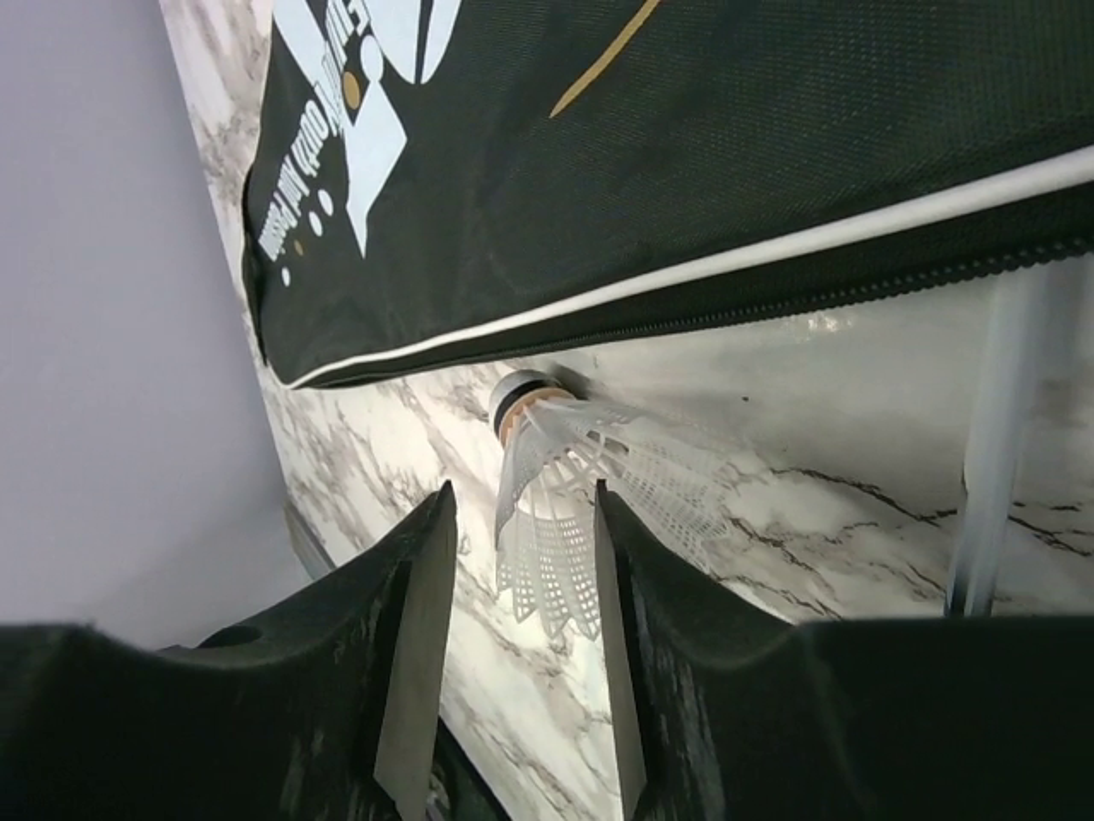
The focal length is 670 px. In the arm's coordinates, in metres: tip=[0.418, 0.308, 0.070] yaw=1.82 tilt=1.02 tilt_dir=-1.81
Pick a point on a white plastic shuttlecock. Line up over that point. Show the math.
White plastic shuttlecock: pixel (564, 443)
Going straight down, the gripper lands at: (687, 438)
Offset right in the image ≈ -0.019 m
Offset up in the image ≈ -0.002 m
Image right, in the arm's axes = (cos(yaw), sin(yaw)) = (cos(1.82), sin(1.82)) = (-0.247, 0.969)
Image up, in the arm's axes = (-sin(yaw), cos(yaw)) = (-0.969, -0.247)
Move = offset right * image right + offset up * image up = -0.019 * (-0.247, 0.969) + (-0.002) * (-0.969, -0.247) = (0.007, -0.018) m
New position = tip + move = (0.418, 0.308) + (0.007, -0.018) = (0.425, 0.290) m
Length of the move = sqrt(0.007^2 + (-0.018)^2) = 0.019 m
Lined up before moving (within 0.02 m)? 0.019 < 0.02, so yes
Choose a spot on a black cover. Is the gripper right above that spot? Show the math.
Black cover: pixel (742, 124)
Going straight down, the gripper lands at: (687, 438)
Offset right in the image ≈ 0.035 m
Offset up in the image ≈ 0.078 m
Image right, in the arm's axes = (cos(yaw), sin(yaw)) = (cos(1.82), sin(1.82)) = (-0.247, 0.969)
Image up, in the arm's axes = (-sin(yaw), cos(yaw)) = (-0.969, -0.247)
Move = offset right * image right + offset up * image up = 0.035 * (-0.247, 0.969) + 0.078 * (-0.969, -0.247) = (-0.084, 0.015) m
New position = tip + move = (0.418, 0.308) + (-0.084, 0.015) = (0.334, 0.323) m
Length of the move = sqrt((-0.084)^2 + 0.015^2) = 0.085 m
Lined up (within 0.02 m)? 0.085 >= 0.02, so no
